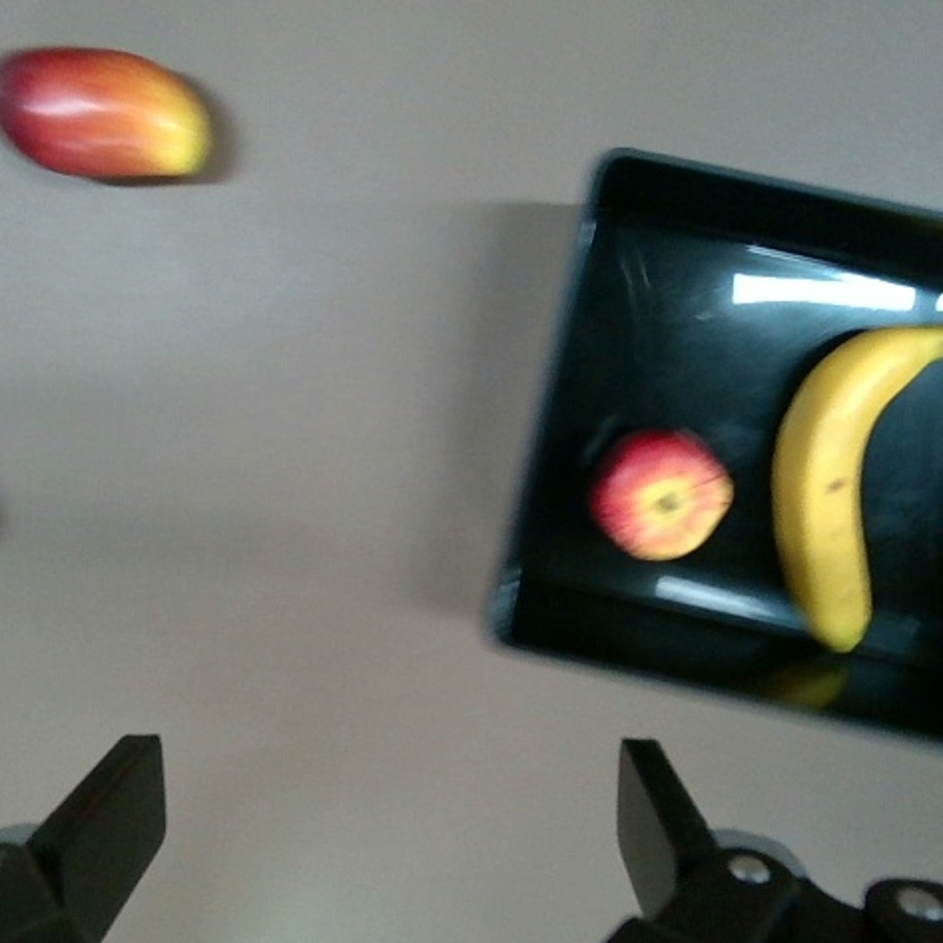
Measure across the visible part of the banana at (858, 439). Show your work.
Actual span ≈ 16.3 cm
Opposite edges: (793, 601), (905, 326)
Span in pixels = √((905 − 793)² + (601 − 326)²) = 297 px
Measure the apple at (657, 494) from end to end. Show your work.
Actual span ≈ 6.8 cm
Opposite edges: (612, 540), (705, 447)
Span in pixels = √((705 − 612)² + (540 − 447)²) = 132 px
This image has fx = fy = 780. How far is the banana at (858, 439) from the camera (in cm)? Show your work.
Depth = focal length × actual span ÷ span in pixels = 780 × 16.3 ÷ 297 = 42.8 cm
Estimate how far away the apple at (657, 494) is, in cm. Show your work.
Depth = focal length × actual span ÷ span in pixels = 780 × 6.8 ÷ 132 = 40.2 cm
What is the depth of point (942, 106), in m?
0.404
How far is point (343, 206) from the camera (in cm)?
44.7
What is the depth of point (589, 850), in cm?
52.4
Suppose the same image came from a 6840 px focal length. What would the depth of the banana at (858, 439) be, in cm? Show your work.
Depth = focal length × actual span ÷ span in pixels = 6840 × 16.3 ÷ 297 = 375.4 cm
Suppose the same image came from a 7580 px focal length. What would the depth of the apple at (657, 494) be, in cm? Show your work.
Depth = focal length × actual span ÷ span in pixels = 7580 × 6.8 ÷ 132 = 390.5 cm
